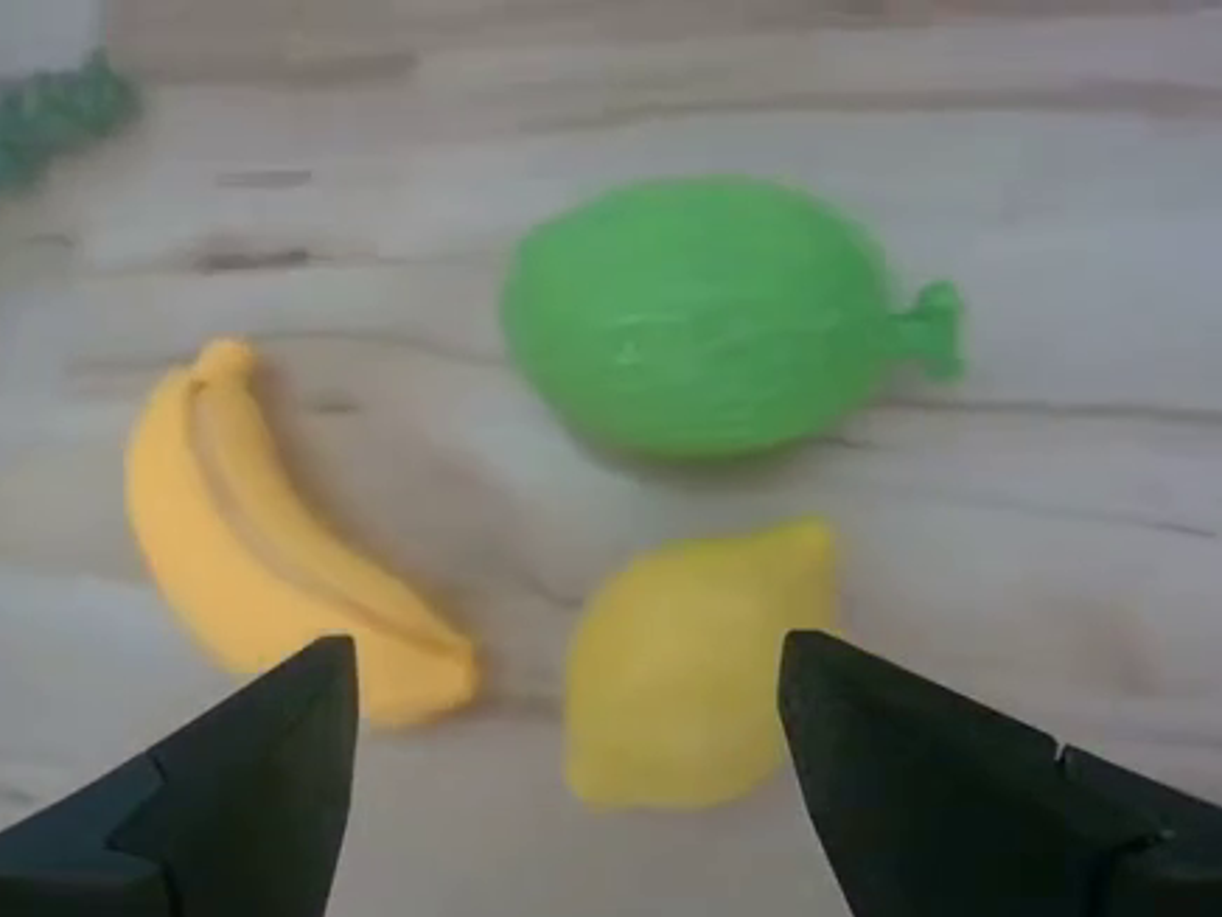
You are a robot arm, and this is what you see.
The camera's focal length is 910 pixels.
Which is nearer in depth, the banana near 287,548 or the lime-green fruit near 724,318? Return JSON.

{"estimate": "lime-green fruit"}

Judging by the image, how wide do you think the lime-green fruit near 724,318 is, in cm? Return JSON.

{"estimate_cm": 4.8}

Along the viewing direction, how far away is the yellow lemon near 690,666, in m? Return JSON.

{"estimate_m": 0.147}

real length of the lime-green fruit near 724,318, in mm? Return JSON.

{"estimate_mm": 80}

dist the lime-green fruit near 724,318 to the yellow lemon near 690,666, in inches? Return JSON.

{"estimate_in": 2.2}

